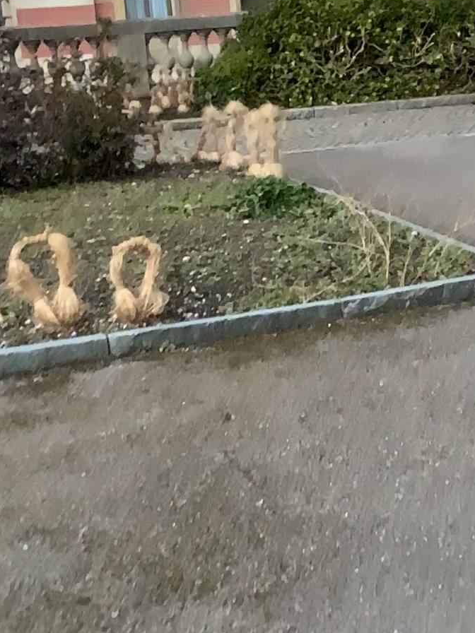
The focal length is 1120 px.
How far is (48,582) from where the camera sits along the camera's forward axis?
110 inches

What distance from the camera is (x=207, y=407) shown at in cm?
377

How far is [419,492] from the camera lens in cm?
308

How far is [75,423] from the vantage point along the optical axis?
3732mm

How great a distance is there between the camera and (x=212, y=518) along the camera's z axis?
304cm

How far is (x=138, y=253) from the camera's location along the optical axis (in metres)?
4.59

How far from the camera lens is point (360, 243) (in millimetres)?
4699

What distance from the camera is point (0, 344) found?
14.3ft

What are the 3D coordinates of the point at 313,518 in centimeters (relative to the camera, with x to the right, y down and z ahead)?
(20, 54, 300)

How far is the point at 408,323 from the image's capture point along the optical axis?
438 cm
